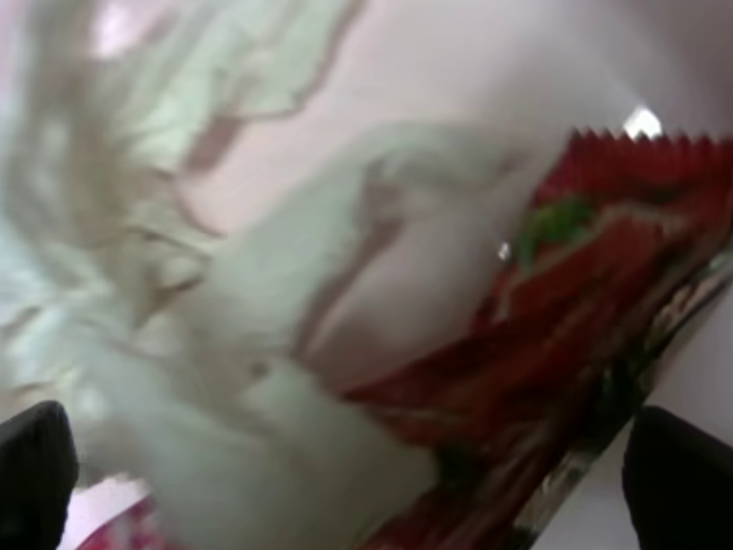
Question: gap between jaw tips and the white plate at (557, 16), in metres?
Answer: approx. 0.080 metres

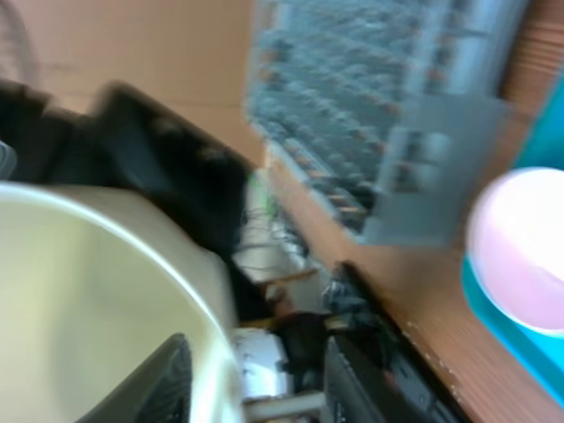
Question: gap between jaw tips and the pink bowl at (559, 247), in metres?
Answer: approx. 0.328 metres

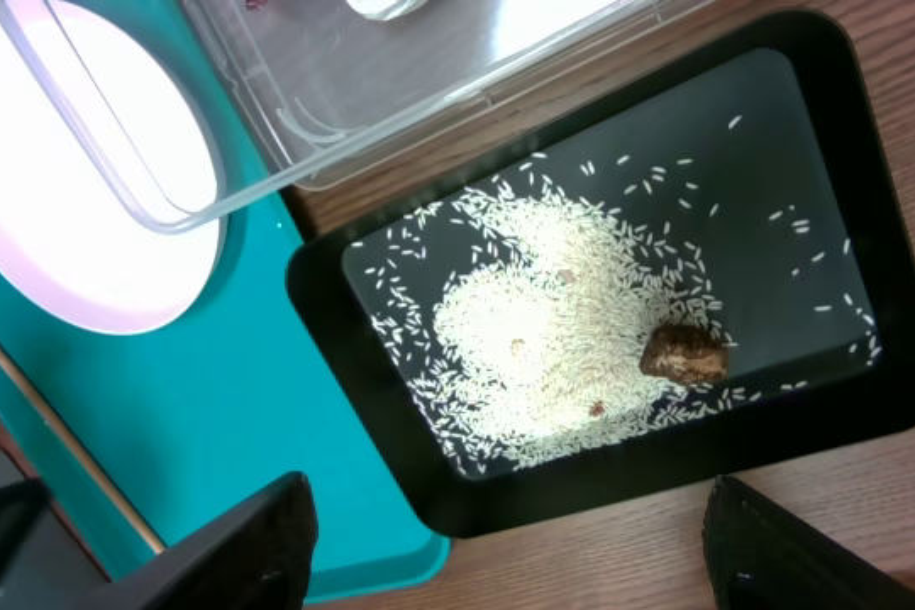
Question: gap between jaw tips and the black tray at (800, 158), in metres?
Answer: approx. 0.226 metres

